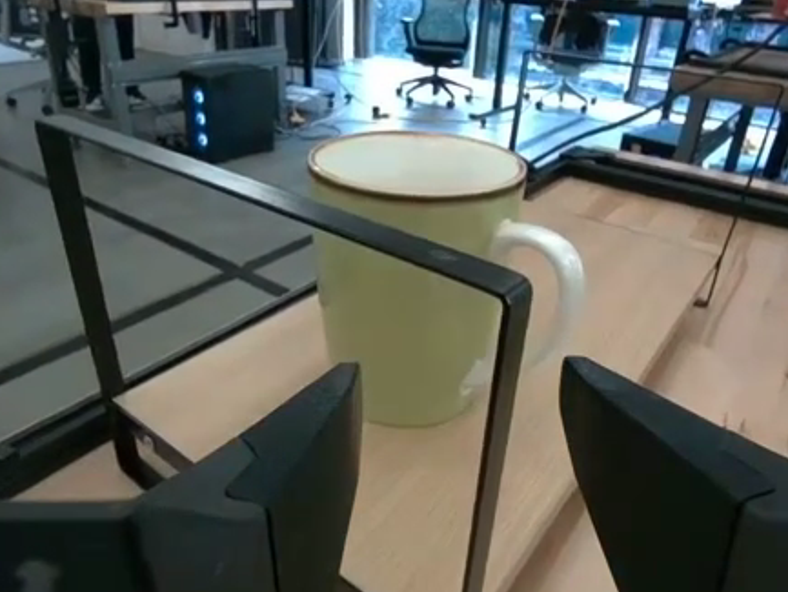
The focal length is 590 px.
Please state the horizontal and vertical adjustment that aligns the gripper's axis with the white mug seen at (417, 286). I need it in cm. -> You'd move 0.5 cm to the left and 2.9 cm down.
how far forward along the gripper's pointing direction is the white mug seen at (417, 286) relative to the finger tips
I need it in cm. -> 13.0 cm from the fingertips.
